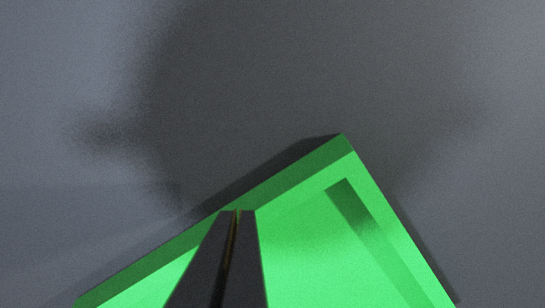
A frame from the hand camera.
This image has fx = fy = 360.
Tell me the distance between the camera and pixel (164, 101). Tell me briefly.
Answer: Pixel (164, 101) has a depth from the camera of 9.7 cm.
What's the distance from my viewpoint to pixel (185, 182)? Tell me briefly.
Answer: Pixel (185, 182) is at a depth of 10.8 cm.
Is pixel (379, 111) in front of pixel (432, 247), as seen from the camera?
Answer: Yes.
Does pixel (173, 268) lie beyond 20 cm of the camera?
Answer: No.
distance from camera to pixel (496, 158)? Tell me briefly.
Answer: Pixel (496, 158) sits 11.2 cm from the camera.
Estimate depth: pixel (188, 45). Tell me briefly.
Answer: The image puts pixel (188, 45) at a depth of 9.1 cm.
Taking depth into account, what's the distance between pixel (496, 158) and pixel (188, 45)? Tell me briefly.
Answer: Pixel (496, 158) and pixel (188, 45) sit about 9.8 cm from each other.
how far away is pixel (185, 182) from pixel (164, 101)
Tell me briefly.
Answer: The estimated distance from pixel (185, 182) to pixel (164, 101) is 2.6 cm.
